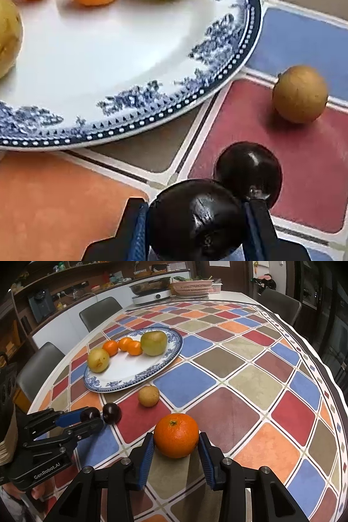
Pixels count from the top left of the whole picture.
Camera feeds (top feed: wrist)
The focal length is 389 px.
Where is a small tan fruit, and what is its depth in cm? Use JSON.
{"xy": [299, 94], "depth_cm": 16.2}
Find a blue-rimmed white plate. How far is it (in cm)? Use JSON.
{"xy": [137, 56], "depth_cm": 19.4}
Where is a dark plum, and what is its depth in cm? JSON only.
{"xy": [197, 230], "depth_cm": 10.4}
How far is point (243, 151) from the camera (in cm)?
13.5
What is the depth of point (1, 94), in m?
0.164
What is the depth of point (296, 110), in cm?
16.4
